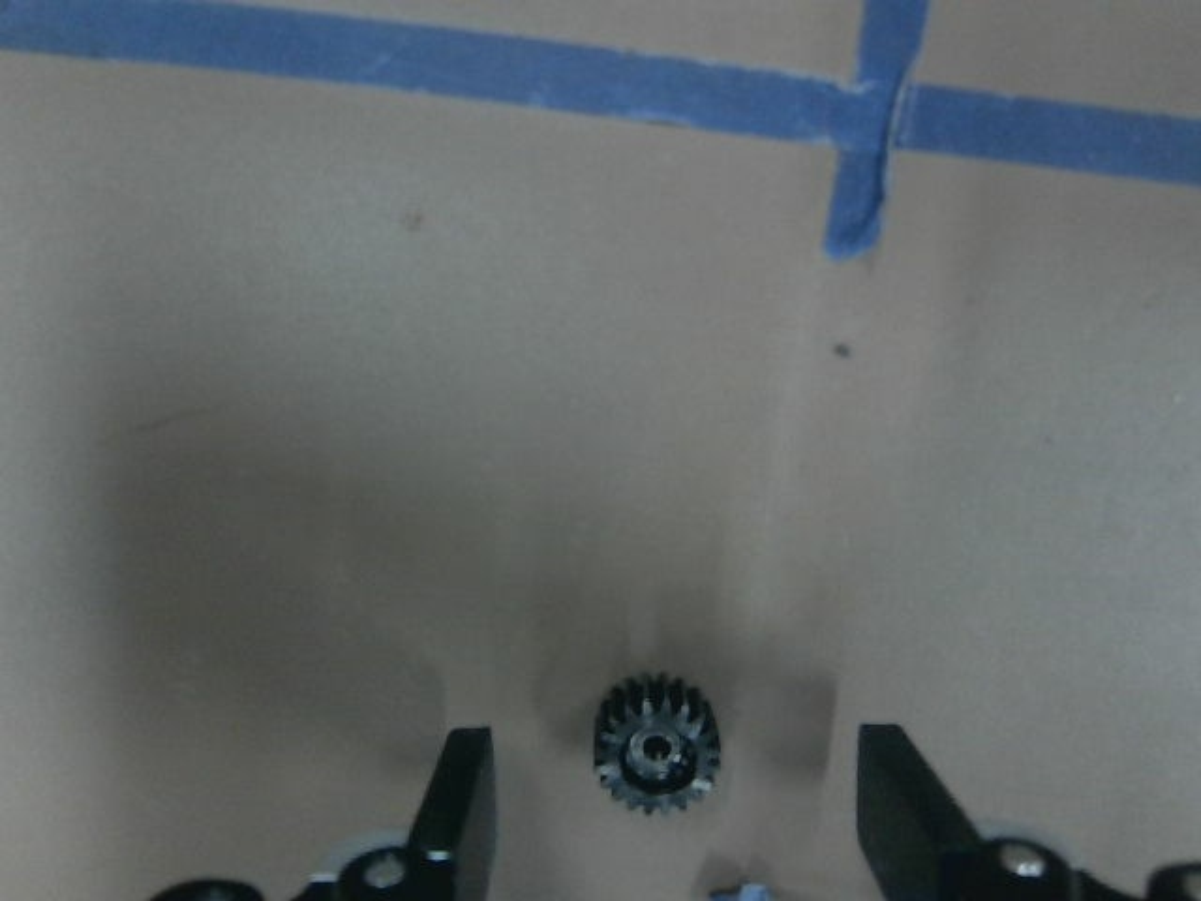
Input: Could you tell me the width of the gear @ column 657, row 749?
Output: 0.8 inches
